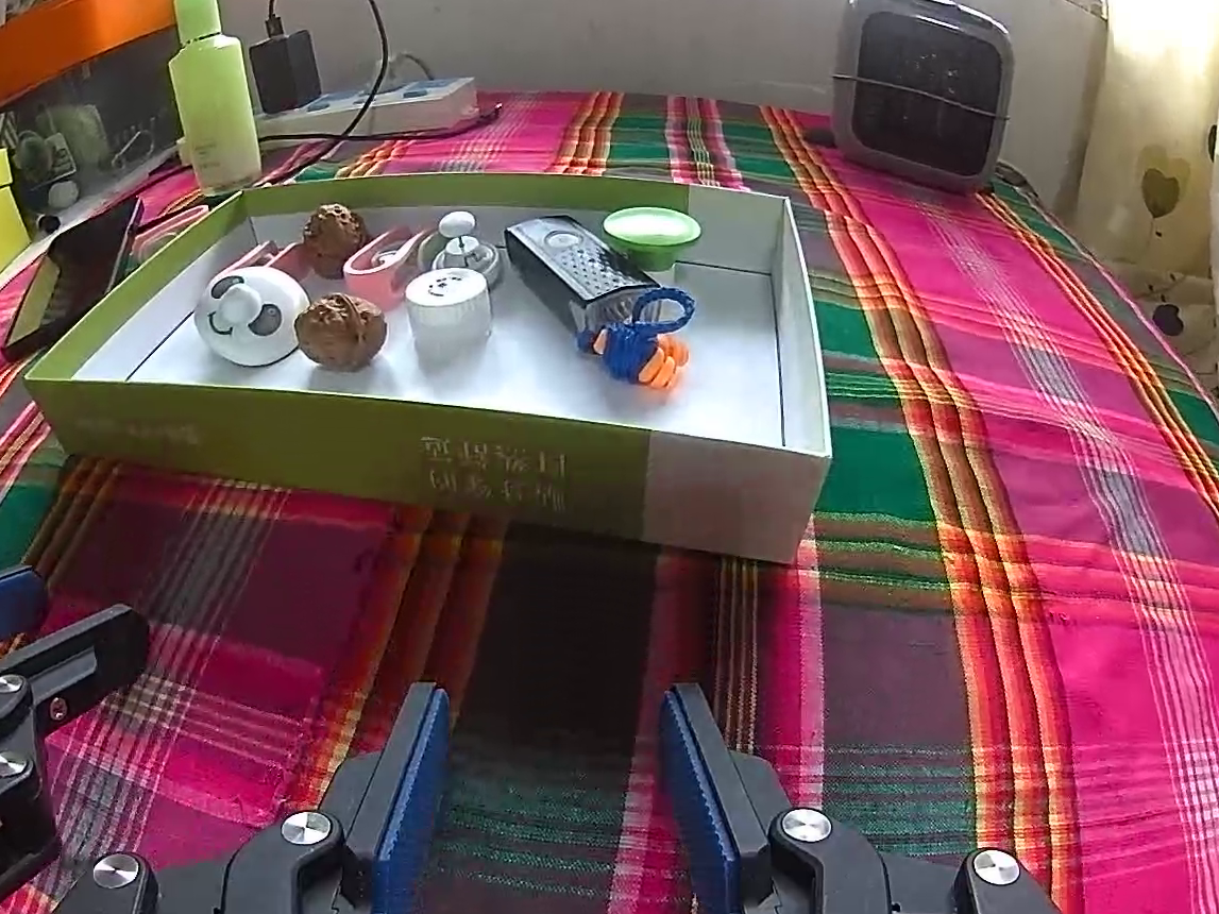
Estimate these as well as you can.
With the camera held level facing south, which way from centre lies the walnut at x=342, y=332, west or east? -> east
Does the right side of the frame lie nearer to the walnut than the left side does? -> no
